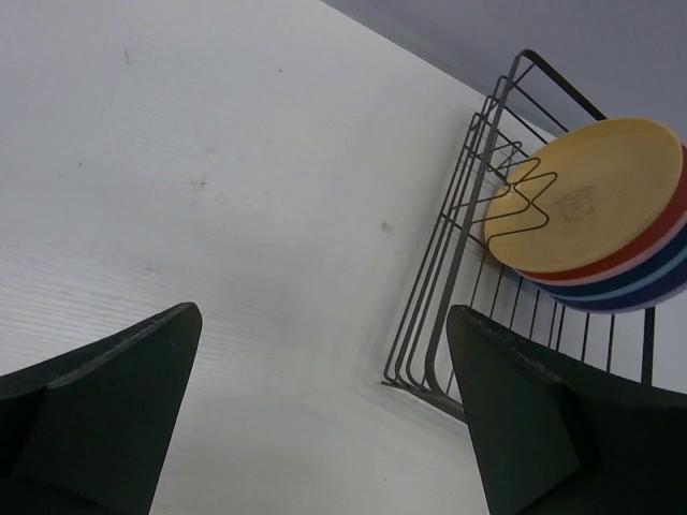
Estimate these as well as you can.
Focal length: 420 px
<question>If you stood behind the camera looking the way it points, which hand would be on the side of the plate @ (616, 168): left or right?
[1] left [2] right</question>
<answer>2</answer>
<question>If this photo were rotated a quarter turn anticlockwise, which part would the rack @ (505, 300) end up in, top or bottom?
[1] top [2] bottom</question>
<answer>1</answer>
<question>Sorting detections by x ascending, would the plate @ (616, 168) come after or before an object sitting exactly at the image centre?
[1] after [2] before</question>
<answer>1</answer>
